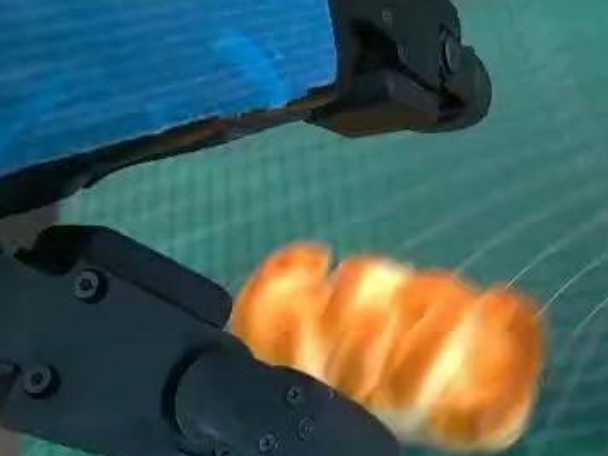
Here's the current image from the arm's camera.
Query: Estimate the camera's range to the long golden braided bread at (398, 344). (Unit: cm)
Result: 22.5cm.
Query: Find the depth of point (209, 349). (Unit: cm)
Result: Point (209, 349) sits about 9.6cm away.
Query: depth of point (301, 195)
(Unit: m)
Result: About 0.339m from the camera.
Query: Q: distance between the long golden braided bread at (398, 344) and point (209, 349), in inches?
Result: My estimate is 5.5in.
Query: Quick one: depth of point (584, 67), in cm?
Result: I'd say 34.7cm.
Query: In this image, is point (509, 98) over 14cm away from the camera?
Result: yes
